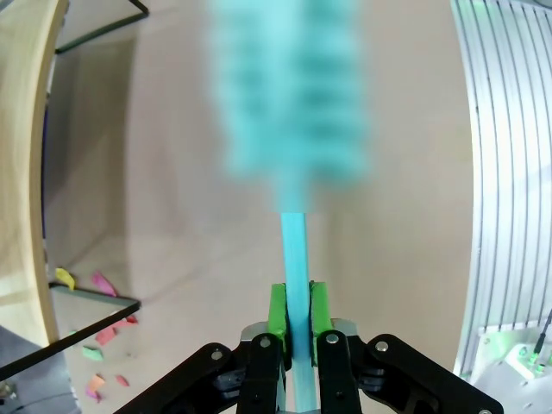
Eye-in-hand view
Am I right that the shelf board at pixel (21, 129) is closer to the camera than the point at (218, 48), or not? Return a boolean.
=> true
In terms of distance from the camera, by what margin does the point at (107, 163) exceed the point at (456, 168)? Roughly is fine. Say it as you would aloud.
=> eight centimetres
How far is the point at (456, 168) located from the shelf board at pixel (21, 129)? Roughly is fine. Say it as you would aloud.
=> forty-three centimetres
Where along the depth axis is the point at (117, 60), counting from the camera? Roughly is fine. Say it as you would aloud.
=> thirty-seven centimetres
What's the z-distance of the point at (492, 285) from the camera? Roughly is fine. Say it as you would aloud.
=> forty-one centimetres
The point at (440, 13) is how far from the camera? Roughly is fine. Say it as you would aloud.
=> twenty-eight centimetres
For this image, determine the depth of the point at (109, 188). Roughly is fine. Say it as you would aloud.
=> thirty-eight centimetres
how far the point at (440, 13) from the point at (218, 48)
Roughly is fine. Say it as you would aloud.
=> twenty-seven centimetres
